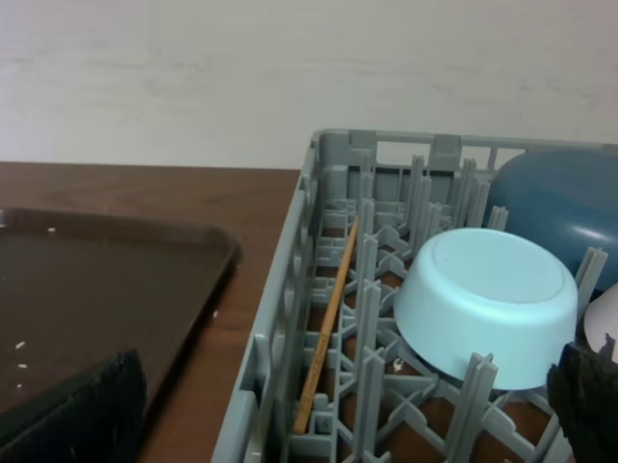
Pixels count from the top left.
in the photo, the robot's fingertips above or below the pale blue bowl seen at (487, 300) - below
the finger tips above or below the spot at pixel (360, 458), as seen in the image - above
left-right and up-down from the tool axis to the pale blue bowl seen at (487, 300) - 0.084 m right; 0.066 m down
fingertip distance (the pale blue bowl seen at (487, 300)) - 0.169 m
